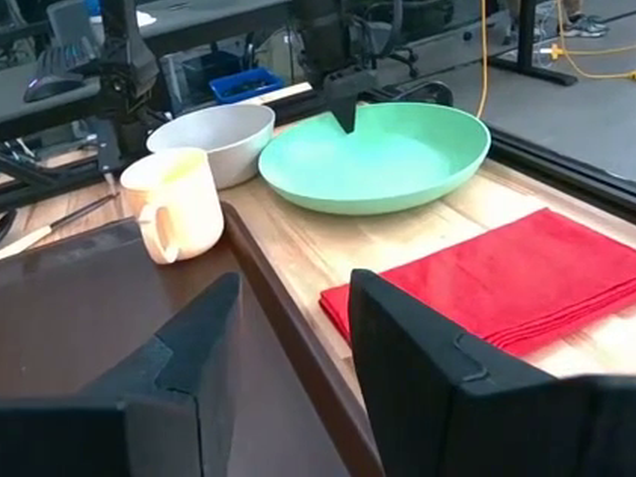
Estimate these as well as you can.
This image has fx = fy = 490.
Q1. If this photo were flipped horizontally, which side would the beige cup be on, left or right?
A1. right

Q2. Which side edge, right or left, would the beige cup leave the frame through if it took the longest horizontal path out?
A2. right

